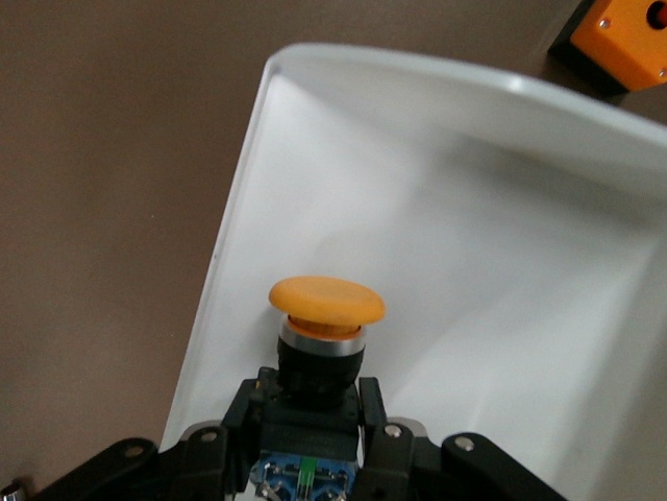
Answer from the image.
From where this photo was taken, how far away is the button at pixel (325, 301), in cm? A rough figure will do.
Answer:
13
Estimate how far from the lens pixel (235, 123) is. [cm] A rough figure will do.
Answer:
36
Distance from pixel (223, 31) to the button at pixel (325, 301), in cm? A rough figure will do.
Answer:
32
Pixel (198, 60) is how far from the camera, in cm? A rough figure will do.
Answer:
35
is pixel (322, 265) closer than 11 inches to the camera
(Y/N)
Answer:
Y
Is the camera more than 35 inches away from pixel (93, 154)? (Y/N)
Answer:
N
